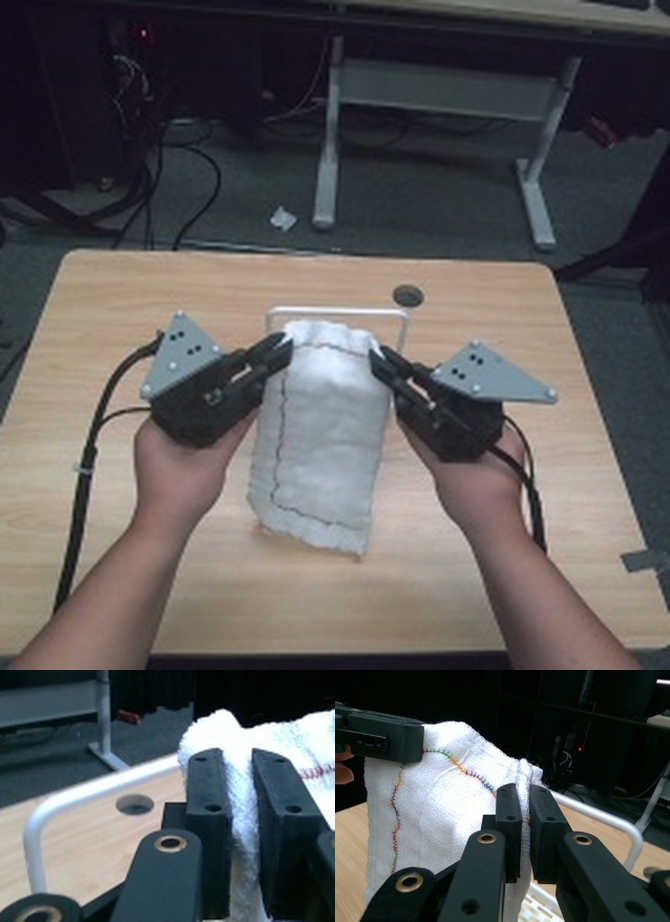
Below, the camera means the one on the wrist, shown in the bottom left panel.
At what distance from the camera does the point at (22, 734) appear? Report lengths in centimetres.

215.3 centimetres.

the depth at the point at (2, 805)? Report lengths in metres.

1.606 metres.

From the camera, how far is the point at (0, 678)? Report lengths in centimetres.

187.3 centimetres.

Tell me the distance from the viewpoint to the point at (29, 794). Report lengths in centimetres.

168.0 centimetres.

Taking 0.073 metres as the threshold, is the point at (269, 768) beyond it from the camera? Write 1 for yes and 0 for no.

1

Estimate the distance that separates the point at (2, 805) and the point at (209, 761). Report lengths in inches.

64.9 inches.

